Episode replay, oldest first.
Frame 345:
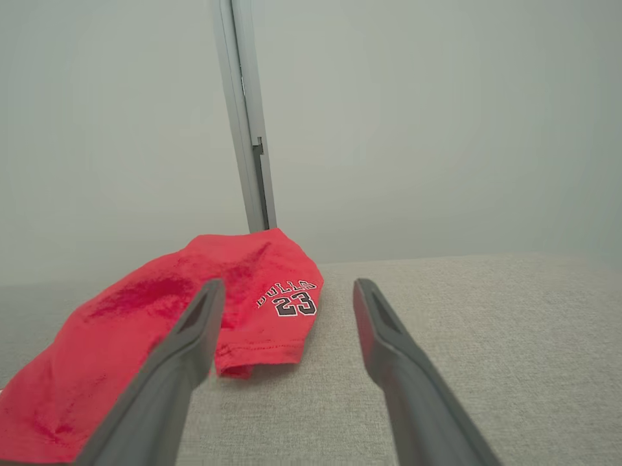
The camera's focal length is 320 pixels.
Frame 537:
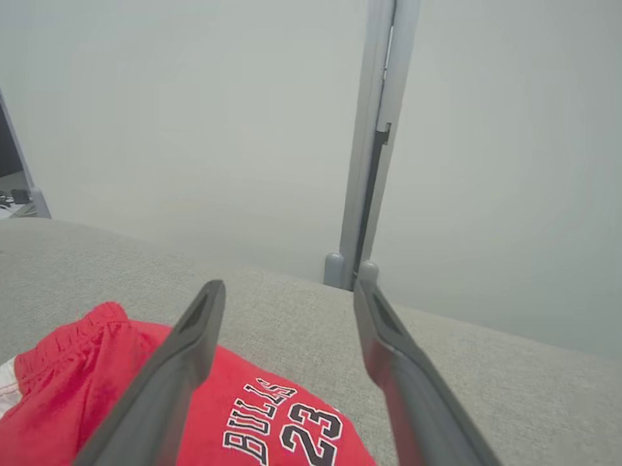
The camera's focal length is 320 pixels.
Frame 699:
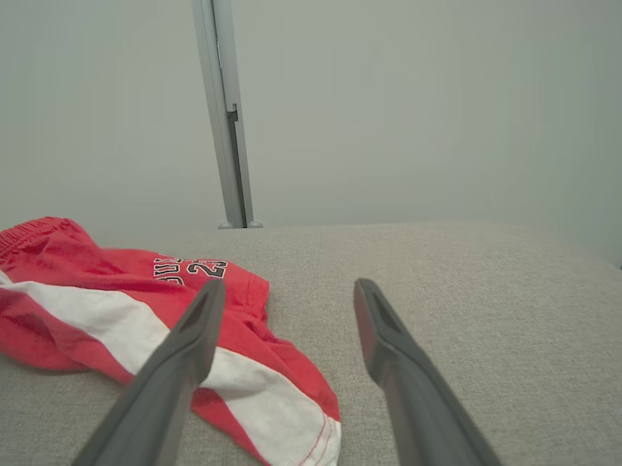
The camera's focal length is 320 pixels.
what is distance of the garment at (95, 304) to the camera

Close to 19 cm.

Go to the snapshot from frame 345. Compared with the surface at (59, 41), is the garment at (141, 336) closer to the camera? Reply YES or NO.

YES.

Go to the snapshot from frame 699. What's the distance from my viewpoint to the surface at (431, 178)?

The surface at (431, 178) sits about 76 cm away.

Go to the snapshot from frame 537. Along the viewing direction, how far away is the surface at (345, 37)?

53 cm, roughly.

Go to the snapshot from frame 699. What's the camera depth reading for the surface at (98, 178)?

Estimated at 71 cm.

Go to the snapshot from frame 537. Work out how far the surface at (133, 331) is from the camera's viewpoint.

Estimated at 16 cm.

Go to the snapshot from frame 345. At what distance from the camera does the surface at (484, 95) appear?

Around 64 cm.

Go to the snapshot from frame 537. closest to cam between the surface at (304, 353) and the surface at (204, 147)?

Looks like the surface at (304, 353).

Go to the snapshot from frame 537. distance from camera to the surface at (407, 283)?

Close to 66 cm.

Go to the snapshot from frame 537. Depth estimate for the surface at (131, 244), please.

Its depth is about 43 cm.

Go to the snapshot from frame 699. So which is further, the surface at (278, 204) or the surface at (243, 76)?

Probably the surface at (278, 204).

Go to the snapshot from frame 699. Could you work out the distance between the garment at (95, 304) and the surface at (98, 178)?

roughly 66 cm

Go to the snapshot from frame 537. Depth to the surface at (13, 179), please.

It's 151 cm away.

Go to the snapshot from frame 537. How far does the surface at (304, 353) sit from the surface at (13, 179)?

Approximately 200 cm.

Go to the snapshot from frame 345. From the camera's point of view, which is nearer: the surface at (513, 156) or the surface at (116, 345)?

The surface at (116, 345), it seems.

